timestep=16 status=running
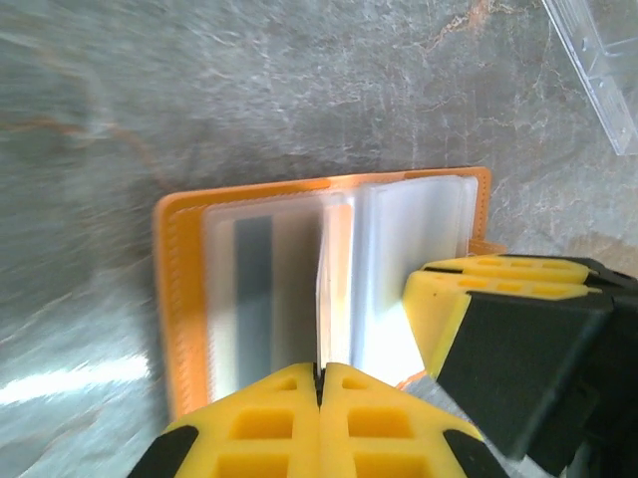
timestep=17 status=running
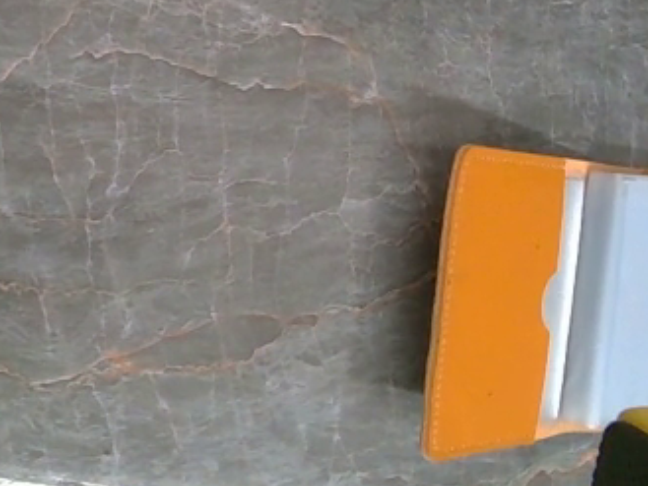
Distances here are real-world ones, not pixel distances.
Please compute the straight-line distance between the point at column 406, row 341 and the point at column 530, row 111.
Roughly 97 millimeters
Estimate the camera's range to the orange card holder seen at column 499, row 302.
Roughly 279 millimeters
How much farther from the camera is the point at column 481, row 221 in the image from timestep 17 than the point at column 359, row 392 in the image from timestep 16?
193 millimeters
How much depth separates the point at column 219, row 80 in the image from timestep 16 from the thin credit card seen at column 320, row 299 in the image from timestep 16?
Roughly 28 millimeters
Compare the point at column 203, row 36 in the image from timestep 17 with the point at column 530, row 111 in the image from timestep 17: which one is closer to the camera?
The point at column 203, row 36 in the image from timestep 17
